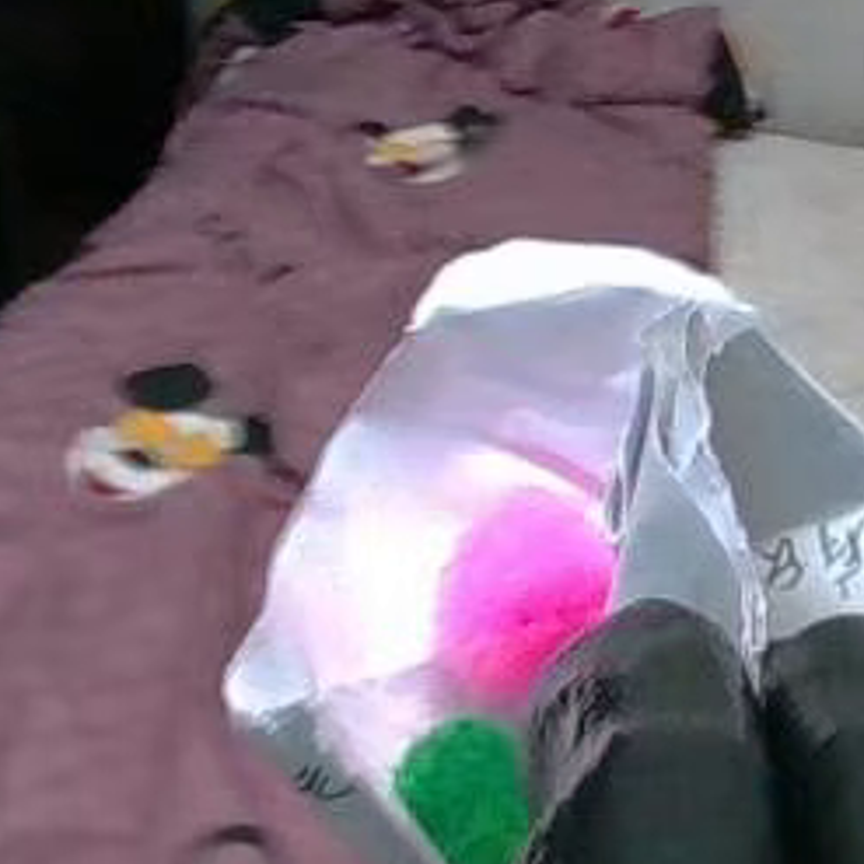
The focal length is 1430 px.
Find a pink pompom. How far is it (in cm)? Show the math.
Position in the image: (536, 568)
Edge pixels: (447, 668), (587, 516)
Size in pixels = √((587 − 447)² + (668 − 516)²) = 207 px
Actual size ≈ 1.9 cm
Distance = focal length × actual size ÷ size in pixels = 1430 × 1.9 ÷ 207 = 13.1 cm
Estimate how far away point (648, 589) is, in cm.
12.3
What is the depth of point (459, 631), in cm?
12.8
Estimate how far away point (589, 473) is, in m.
0.131
